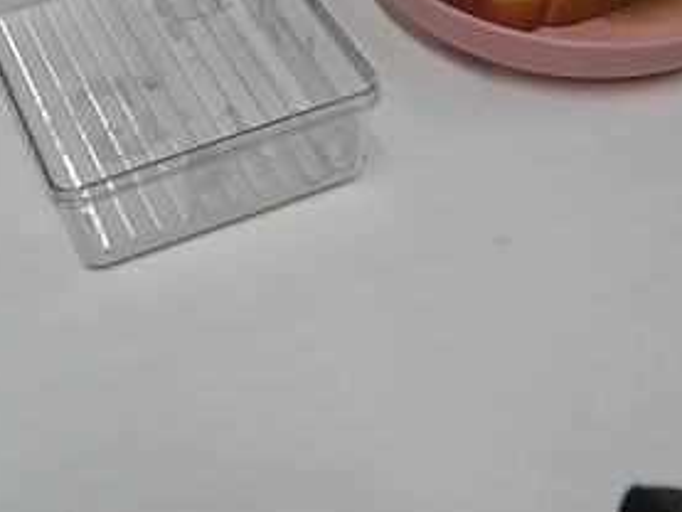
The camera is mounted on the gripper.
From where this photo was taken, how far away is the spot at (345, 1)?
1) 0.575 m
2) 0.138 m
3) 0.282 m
1
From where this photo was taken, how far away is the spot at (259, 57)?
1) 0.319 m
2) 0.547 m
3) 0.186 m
2
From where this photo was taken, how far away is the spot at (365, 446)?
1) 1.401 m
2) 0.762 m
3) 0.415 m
3
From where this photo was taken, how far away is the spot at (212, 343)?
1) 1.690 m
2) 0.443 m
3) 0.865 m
2
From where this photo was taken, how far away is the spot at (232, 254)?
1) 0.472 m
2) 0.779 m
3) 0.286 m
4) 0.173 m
1
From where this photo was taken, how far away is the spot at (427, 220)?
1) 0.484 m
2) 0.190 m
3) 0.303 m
1
